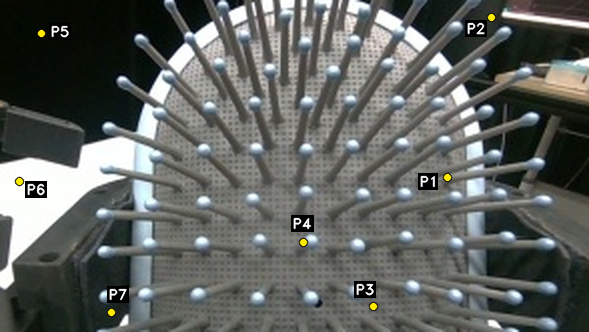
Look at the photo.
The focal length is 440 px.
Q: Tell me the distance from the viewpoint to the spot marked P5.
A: 111.8 cm
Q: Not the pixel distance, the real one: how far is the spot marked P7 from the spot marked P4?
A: 3.7 cm
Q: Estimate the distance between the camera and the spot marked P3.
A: 8.2 cm
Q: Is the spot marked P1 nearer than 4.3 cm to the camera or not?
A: No
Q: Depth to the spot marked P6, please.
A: 44.2 cm
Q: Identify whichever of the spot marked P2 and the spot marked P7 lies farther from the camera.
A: The spot marked P2
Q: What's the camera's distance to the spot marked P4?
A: 8.3 cm
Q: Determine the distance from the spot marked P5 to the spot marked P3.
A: 129.5 cm
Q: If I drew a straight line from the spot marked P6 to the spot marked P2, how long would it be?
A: 145.6 cm
